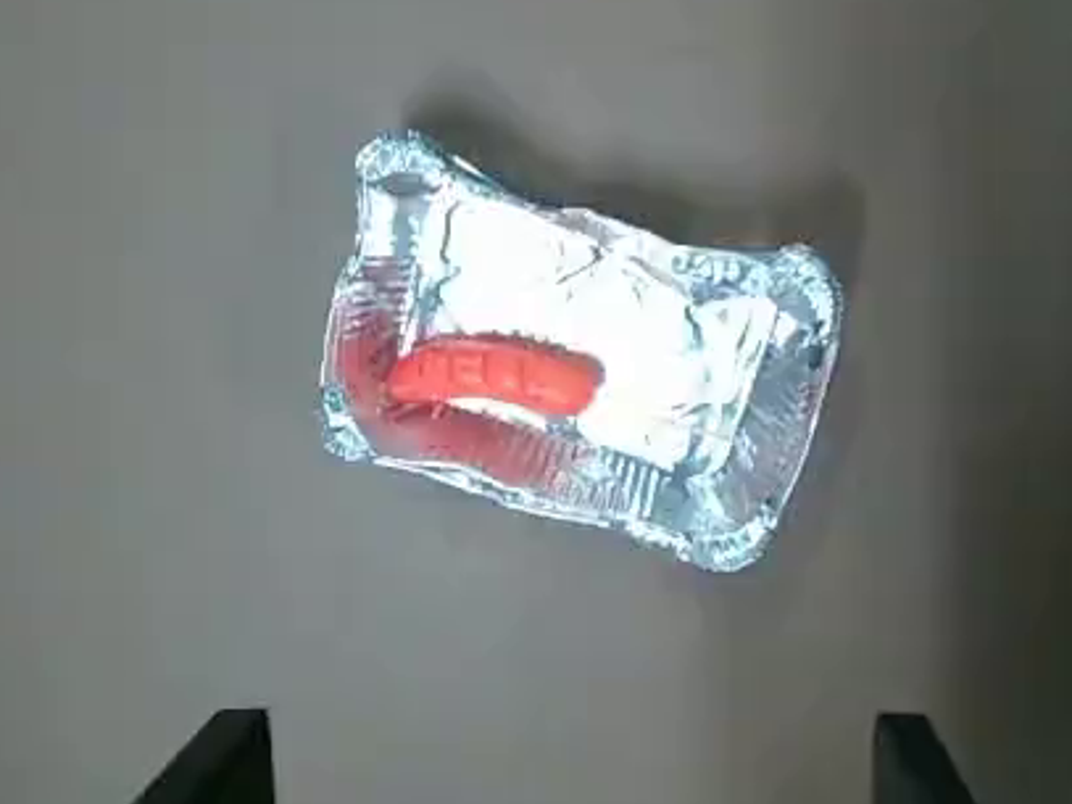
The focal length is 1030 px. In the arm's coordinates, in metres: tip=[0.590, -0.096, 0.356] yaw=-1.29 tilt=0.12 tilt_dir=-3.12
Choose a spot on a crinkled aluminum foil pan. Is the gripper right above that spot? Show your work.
Crinkled aluminum foil pan: at (680, 320)
Spot straight below the gripper: (650, 332)
Gap right in the image ≈ 0.015 m
Gap up in the image ≈ 0.008 m
Image right, in the arm's axes = (cos(yaw), sin(yaw)) = (cos(-1.29), sin(-1.29)) = (0.277, -0.961)
Image up, in the arm's axes = (-sin(yaw), cos(yaw)) = (0.961, 0.277)
Move = gap right * image right + gap up * image up = 0.015 * (0.277, -0.961) + 0.008 * (0.961, 0.277) = (0.012, -0.012) m
Goal = tip + move = (0.590, -0.096) + (0.012, -0.012) = (0.602, -0.108) m
Distance to move = sqrt(0.012^2 + (-0.012)^2) = 0.017 m
Lined up (within 0.02 m)? 0.017 < 0.02, so yes
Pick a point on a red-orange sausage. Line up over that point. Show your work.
Red-orange sausage: at (480, 378)
Spot straight below the gripper: (650, 332)
Gap right in the image ≈ -0.081 m
Gap up in the image ≈ -0.022 m
Image right, in the arm's axes = (cos(yaw), sin(yaw)) = (cos(-1.29), sin(-1.29)) = (0.277, -0.961)
Image up, in the arm's axes = (-sin(yaw), cos(yaw)) = (0.961, 0.277)
Move = gap right * image right + gap up * image up = -0.081 * (0.277, -0.961) + (-0.022) * (0.961, 0.277) = (-0.044, 0.072) m
Goal = tip + move = (0.590, -0.096) + (-0.044, 0.072) = (0.546, -0.024) m
Distance to move = sqrt((-0.044)^2 + 0.072^2) = 0.084 m
Lined up already (within 0.02 m)? 0.084 >= 0.02, so no
